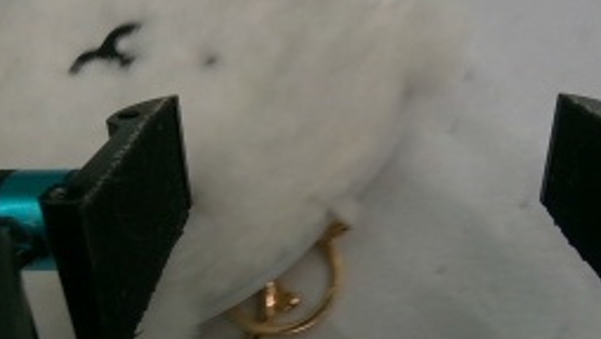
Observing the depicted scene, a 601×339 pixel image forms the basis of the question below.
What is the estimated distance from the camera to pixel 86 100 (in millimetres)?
146

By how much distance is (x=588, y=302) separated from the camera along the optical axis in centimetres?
11.3

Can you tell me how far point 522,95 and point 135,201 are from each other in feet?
0.36

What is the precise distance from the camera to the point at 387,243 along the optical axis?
127 millimetres

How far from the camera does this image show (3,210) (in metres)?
0.08

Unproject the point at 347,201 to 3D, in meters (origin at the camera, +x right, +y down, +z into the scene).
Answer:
(0.012, 0.008, 0.133)

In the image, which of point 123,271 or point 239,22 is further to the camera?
point 239,22

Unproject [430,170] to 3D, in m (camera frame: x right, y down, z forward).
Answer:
(0.034, 0.000, 0.134)

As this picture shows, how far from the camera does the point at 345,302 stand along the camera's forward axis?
12.1 cm

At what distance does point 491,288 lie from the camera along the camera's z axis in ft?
0.39

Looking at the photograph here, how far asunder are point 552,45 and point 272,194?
0.09 m

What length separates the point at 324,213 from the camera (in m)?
0.13

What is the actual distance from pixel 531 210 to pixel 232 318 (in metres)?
0.08

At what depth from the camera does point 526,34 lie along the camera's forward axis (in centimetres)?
15.1

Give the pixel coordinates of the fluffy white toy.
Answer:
[189,109]

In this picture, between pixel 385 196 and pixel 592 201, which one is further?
pixel 385 196

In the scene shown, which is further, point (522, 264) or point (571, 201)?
point (522, 264)
